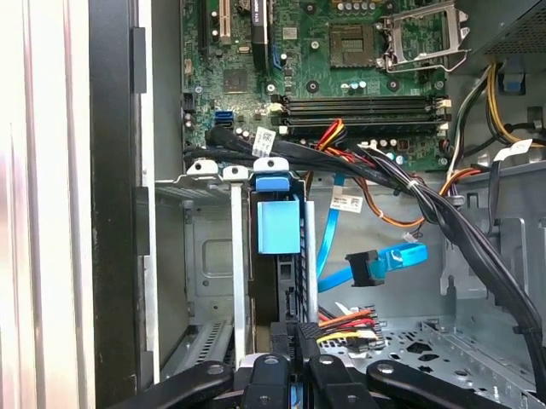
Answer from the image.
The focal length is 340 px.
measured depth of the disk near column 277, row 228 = 16.8 cm
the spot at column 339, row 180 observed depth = 26.5 cm
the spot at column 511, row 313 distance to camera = 19.9 cm
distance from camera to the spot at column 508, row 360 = 24.4 cm
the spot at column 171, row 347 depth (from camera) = 24.3 cm
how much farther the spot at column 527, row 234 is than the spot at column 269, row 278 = 4.9 cm
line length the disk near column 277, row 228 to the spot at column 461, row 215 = 14.7 cm
